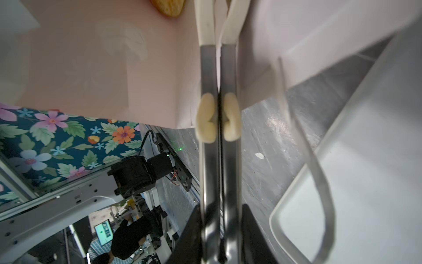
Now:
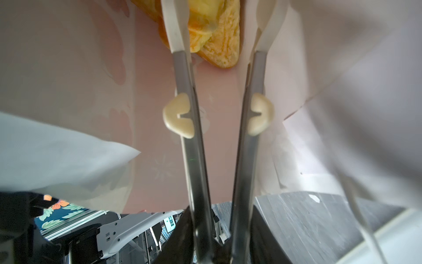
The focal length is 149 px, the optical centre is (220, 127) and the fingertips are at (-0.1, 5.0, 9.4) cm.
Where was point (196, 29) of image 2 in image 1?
out of view
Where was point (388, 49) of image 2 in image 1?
out of view
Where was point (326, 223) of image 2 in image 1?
[268, 177]
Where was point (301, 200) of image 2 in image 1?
[248, 161]
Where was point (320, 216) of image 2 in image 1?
[263, 172]
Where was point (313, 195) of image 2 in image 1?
[258, 153]
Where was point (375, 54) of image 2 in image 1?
out of view
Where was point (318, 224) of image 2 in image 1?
[261, 181]
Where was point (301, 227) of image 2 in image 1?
[247, 190]
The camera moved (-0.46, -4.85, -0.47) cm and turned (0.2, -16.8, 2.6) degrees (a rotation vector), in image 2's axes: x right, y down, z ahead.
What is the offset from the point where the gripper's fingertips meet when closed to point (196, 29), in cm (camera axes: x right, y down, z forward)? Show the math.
In image 1: out of view, so can't triangulate
Estimated depth ≈ 12.4 cm
Right of the camera ≈ -2.0 cm
Down from the camera ≈ -7.7 cm
From the fingertips = (right, down, depth) - fingertips = (-2.0, -7.7, 12.4) - (-0.1, 5.0, 9.4) = (-1.9, -12.7, 3.0) cm
Between the fingers? no
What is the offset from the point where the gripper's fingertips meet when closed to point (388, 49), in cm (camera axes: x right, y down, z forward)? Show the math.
In image 1: out of view, so can't triangulate
Estimated depth ≈ 8.3 cm
Right of the camera ≈ 9.5 cm
Down from the camera ≈ -4.1 cm
From the fingertips = (right, down, depth) - fingertips = (9.5, -4.1, 8.3) - (-0.1, 5.0, 9.4) = (9.6, -9.1, -1.1) cm
Between the fingers? no
